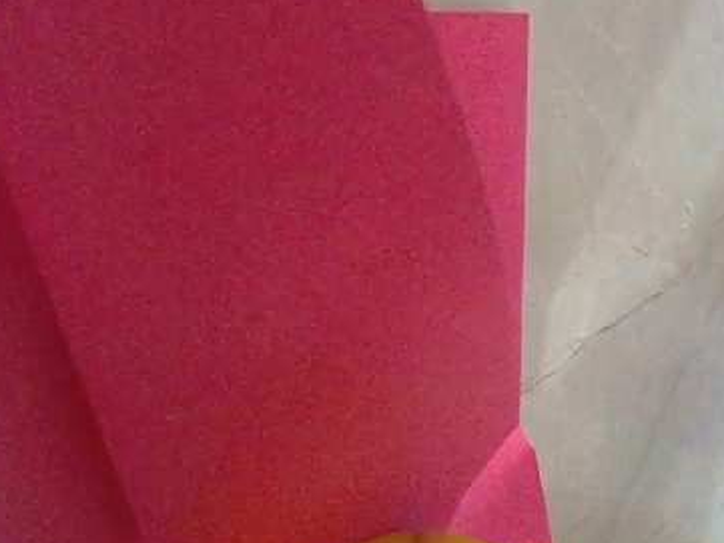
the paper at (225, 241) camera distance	6.4 cm
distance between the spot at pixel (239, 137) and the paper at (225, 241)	0.9 cm
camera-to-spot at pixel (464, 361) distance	8.1 cm
